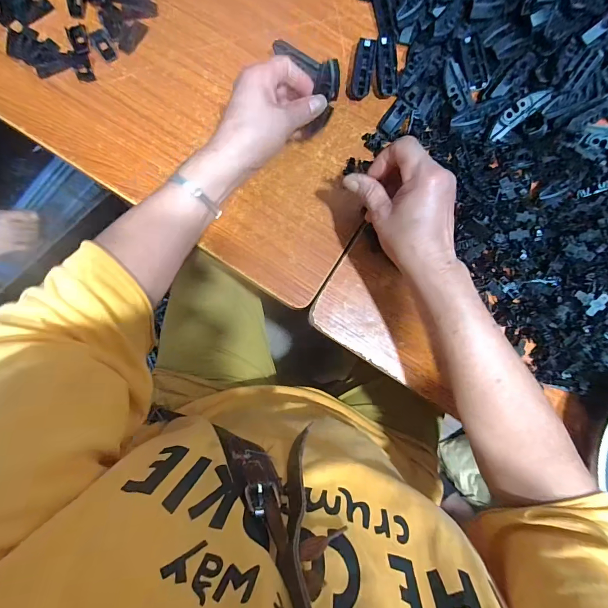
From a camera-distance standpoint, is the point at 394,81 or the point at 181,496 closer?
the point at 181,496

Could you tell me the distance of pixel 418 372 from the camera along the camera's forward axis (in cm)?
38.8

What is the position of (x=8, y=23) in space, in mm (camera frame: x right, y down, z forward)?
(-347, -329, 406)

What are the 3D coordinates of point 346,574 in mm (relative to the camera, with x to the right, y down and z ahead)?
(25, 159, 204)

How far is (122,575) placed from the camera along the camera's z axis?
0.162m

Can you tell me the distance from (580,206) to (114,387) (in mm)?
514

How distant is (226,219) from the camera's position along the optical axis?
398 mm

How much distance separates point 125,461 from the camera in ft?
0.756

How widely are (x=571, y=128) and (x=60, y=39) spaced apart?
0.600 metres

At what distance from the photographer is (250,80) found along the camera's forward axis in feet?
1.027

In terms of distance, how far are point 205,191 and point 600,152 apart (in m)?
0.452

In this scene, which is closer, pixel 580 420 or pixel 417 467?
pixel 580 420

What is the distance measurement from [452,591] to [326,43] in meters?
0.545

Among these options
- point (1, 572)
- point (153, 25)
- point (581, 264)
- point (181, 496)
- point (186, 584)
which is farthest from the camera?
point (153, 25)

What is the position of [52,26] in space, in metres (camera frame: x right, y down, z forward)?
(-0.296, -0.327, 0.408)

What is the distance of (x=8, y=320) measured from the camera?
258 mm

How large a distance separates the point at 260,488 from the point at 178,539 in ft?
0.202

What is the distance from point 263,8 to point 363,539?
565 mm

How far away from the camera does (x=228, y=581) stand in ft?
0.575

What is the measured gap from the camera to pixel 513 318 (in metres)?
0.388

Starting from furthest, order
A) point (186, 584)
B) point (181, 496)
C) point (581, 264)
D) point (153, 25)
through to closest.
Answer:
point (153, 25)
point (581, 264)
point (181, 496)
point (186, 584)

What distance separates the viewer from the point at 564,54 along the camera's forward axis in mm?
380

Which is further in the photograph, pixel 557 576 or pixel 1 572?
pixel 557 576
